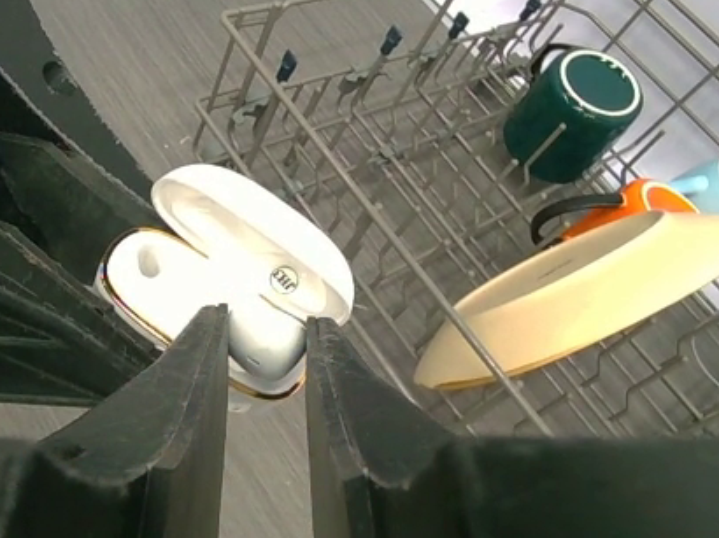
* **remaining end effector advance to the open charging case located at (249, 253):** 2.0 cm.
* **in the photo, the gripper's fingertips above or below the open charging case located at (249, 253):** Below.
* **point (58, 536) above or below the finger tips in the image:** Below.
